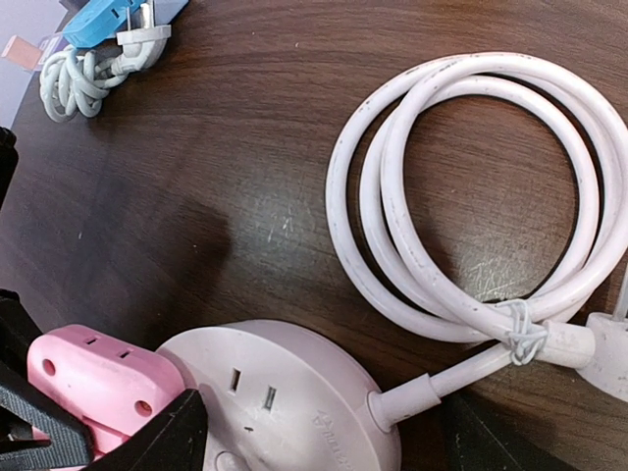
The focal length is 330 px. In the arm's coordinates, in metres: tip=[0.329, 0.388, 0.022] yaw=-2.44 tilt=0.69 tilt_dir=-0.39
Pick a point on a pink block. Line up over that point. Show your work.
Pink block: at (112, 383)
Spot straight below the gripper: (324, 411)
Offset right in the image ~ -0.051 m
Offset up in the image ~ 0.009 m
Image right, in the arm's axes = (cos(yaw), sin(yaw)) = (cos(-2.44), sin(-2.44)) = (-0.764, -0.645)
Image up, in the arm's axes = (-sin(yaw), cos(yaw)) = (0.645, -0.764)
Move = offset right * image right + offset up * image up = -0.051 * (-0.764, -0.645) + 0.009 * (0.645, -0.764) = (0.045, 0.026) m
Target = tip + move = (0.329, 0.388) + (0.045, 0.026) = (0.374, 0.414) m
Length of the move = sqrt(0.045**2 + 0.026**2) = 0.052 m
Lined up already (within 0.02 m)? 0.052 >= 0.02, so no
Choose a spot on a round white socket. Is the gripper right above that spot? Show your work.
Round white socket: at (285, 392)
Spot straight below the gripper: (324, 411)
Offset right in the image ~ -0.007 m
Offset up in the image ~ 0.009 m
Image right, in the arm's axes = (cos(yaw), sin(yaw)) = (cos(-2.44), sin(-2.44)) = (-0.764, -0.645)
Image up, in the arm's axes = (-sin(yaw), cos(yaw)) = (0.645, -0.764)
Move = offset right * image right + offset up * image up = -0.007 * (-0.764, -0.645) + 0.009 * (0.645, -0.764) = (0.011, -0.002) m
Target = tip + move = (0.329, 0.388) + (0.011, -0.002) = (0.340, 0.386) m
Length of the move = sqrt(0.011**2 + (-0.002)**2) = 0.011 m
Lined up (within 0.02 m)? 0.011 < 0.02, so yes
